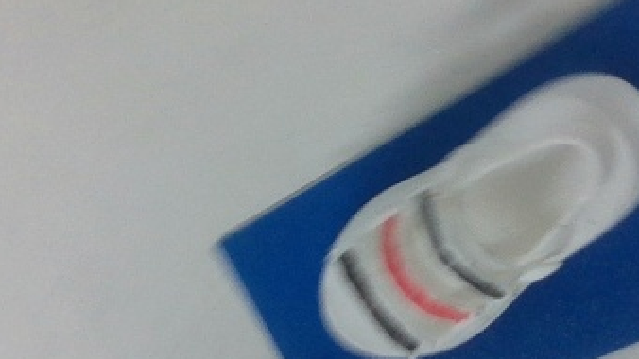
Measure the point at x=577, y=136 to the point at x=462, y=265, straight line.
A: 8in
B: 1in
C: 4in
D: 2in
D: 2in
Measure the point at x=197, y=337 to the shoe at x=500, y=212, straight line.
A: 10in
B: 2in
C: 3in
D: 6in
D: 6in
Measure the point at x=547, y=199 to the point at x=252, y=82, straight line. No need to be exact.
5in
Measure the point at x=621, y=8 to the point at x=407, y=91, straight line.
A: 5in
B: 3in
B: 3in
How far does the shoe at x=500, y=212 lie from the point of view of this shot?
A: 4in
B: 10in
B: 10in
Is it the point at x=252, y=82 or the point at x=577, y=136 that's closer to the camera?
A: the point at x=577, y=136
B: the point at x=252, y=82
A: the point at x=577, y=136
